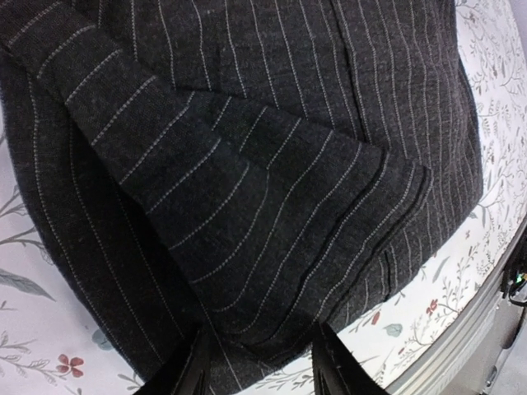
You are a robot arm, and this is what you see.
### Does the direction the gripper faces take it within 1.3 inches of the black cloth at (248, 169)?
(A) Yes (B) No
(B) No

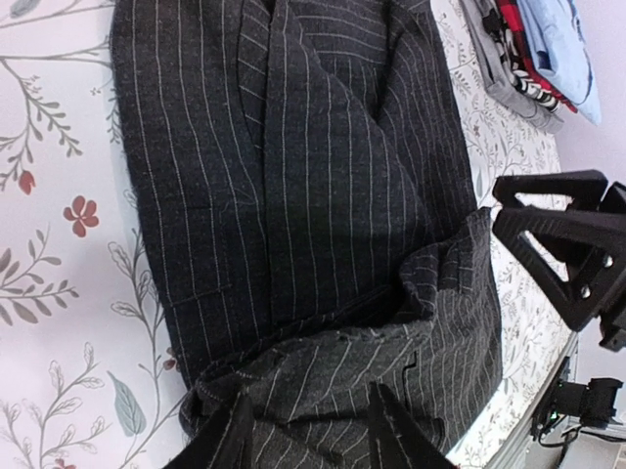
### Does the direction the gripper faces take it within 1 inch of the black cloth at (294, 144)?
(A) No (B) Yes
(A) No

